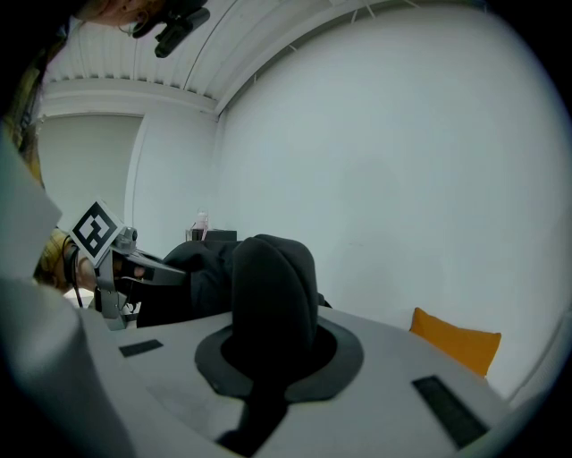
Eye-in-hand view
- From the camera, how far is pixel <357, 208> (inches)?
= 20.3
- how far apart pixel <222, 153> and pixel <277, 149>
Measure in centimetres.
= 104.5
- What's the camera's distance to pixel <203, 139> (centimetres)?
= 142.7
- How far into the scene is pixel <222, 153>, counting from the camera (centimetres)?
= 145.1
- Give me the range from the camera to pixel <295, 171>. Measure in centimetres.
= 73.1
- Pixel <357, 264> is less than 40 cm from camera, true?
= no
